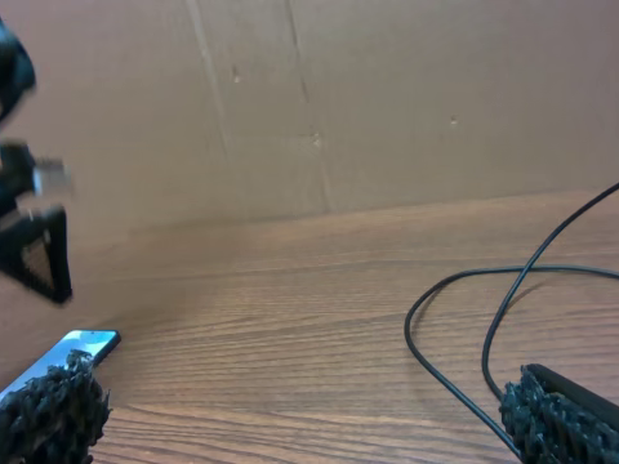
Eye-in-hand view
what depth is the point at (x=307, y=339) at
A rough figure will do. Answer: 39 centimetres
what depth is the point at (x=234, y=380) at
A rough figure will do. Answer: 37 centimetres
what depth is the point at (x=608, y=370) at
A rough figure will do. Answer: 29 centimetres
